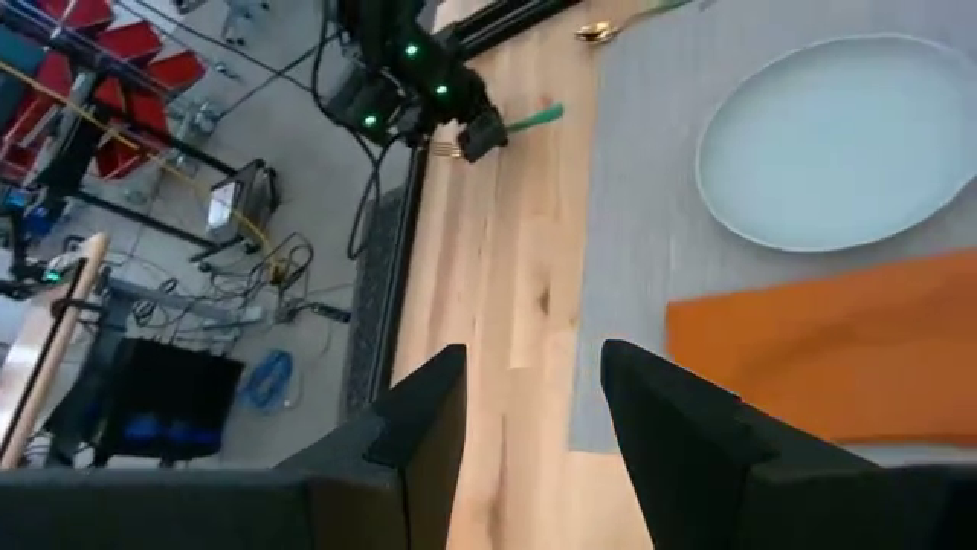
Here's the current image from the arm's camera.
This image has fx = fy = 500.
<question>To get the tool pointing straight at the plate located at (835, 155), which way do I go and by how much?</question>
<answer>0.278 m to the right, 0.014 m up.</answer>
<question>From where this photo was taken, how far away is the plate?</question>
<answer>0.412 m.</answer>
